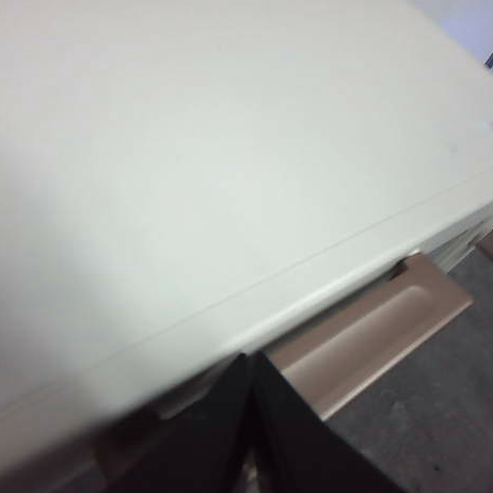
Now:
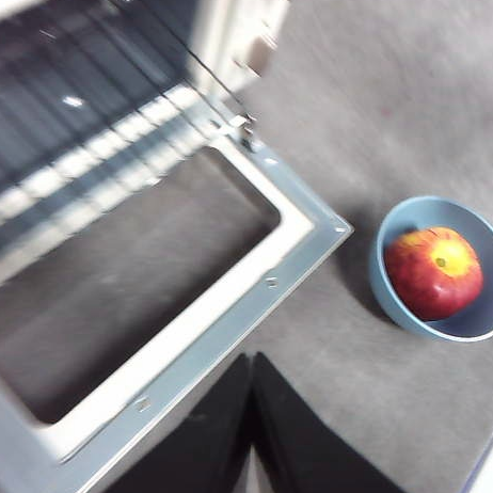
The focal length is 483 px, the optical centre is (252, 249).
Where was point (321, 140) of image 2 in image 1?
[465, 391]
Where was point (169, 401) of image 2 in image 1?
out of view
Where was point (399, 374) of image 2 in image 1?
out of view
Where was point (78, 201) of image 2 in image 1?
hidden
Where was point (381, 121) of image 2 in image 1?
out of view
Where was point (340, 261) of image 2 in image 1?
out of view
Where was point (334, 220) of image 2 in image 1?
out of view
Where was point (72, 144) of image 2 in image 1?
hidden
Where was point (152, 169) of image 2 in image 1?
hidden
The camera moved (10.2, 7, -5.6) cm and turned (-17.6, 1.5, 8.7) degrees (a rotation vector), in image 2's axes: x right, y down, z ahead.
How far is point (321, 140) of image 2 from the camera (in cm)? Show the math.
Match in image 1: (465, 391)
Lens distortion: small
Without the rotation = (465, 391) rotated by (17.6, -1.5, -8.7) degrees = (451, 207)
Disparity in x = 451 - 321 = 130 px
Pixels from centre = 451 - 252 = 199 px
Depth = (focal length · move right - pixels from centre · move ahead) / disparity = (483 · 10.2 - 199 · (-5.6)) / 130 = (4926.6 - (-1114.4)) / 130 = 6041 / 130 = 46.5 cm
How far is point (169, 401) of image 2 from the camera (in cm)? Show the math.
Match in image 1: out of view, so can't triangulate
Estimated depth ≈ 30.4 cm
